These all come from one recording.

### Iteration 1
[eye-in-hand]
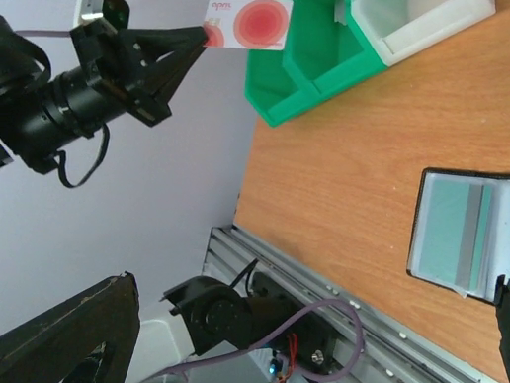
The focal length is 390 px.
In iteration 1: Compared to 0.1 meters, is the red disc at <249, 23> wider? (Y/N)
N

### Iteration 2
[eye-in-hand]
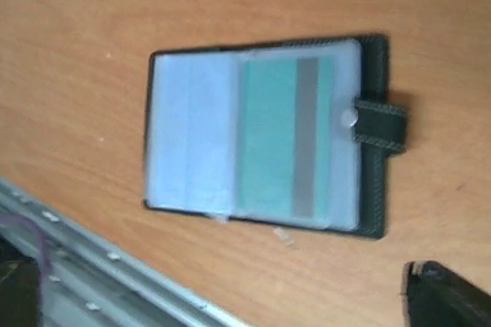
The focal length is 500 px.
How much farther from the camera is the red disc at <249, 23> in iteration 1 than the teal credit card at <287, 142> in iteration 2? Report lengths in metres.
0.097 meters
